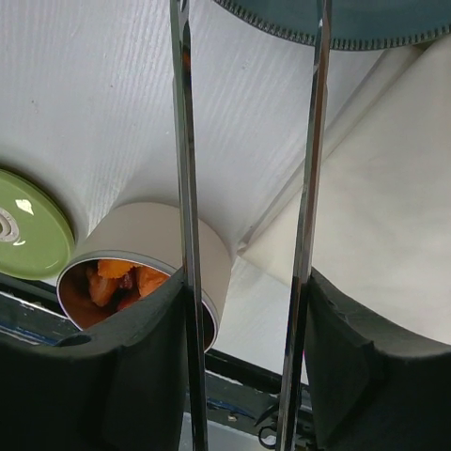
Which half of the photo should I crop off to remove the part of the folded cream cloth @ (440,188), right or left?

Right

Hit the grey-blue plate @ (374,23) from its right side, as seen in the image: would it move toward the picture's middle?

Yes

